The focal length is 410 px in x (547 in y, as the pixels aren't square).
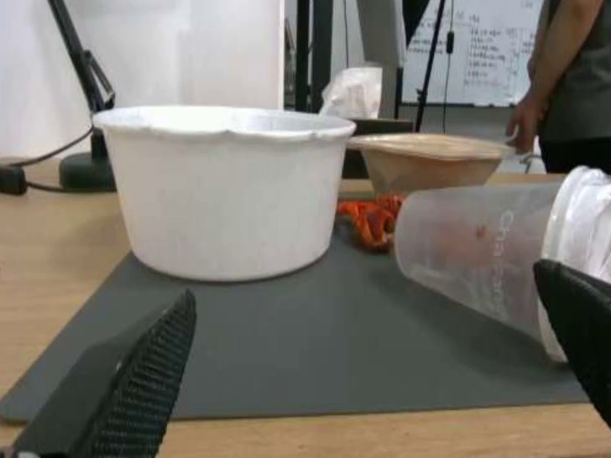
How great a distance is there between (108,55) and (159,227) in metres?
0.558

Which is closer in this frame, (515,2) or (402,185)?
(402,185)

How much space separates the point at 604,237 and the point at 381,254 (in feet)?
0.645

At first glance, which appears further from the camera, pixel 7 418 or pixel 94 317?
pixel 94 317

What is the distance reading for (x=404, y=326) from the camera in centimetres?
27.5

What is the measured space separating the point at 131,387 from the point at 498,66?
9.900 ft

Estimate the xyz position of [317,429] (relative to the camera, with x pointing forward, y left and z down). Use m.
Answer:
(0.191, -0.006, 0.072)

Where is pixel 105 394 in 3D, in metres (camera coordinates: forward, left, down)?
(0.077, 0.037, 0.023)

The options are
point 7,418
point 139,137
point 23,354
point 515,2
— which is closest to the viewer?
point 7,418

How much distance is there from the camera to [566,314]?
10.1 cm

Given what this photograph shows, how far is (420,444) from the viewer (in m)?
0.183

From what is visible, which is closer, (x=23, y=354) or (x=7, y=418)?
(x=7, y=418)

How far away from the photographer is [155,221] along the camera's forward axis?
0.317 metres

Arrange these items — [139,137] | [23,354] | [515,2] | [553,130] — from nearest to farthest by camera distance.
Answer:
[23,354], [139,137], [553,130], [515,2]

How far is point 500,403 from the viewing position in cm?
20.8

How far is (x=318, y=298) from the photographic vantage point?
0.311 metres

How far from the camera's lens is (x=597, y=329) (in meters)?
0.089

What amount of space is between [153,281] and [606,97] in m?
1.122

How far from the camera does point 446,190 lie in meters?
0.305

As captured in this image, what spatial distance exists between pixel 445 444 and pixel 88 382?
159 mm

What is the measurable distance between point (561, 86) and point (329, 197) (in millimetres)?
1005

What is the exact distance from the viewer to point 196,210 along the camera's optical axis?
0.994 feet

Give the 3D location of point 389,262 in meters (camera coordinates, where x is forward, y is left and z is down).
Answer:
(0.373, -0.079, 0.023)
